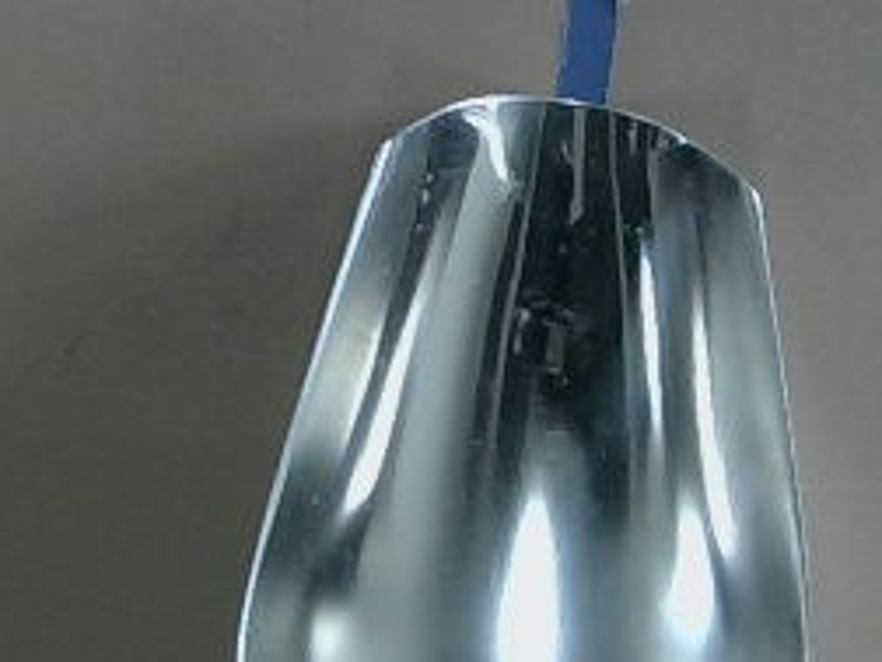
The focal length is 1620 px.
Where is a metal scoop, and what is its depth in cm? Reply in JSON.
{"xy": [523, 635], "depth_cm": 29.0}
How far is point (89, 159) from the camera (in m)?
0.320
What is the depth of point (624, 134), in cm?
30.2
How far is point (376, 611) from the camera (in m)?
0.292
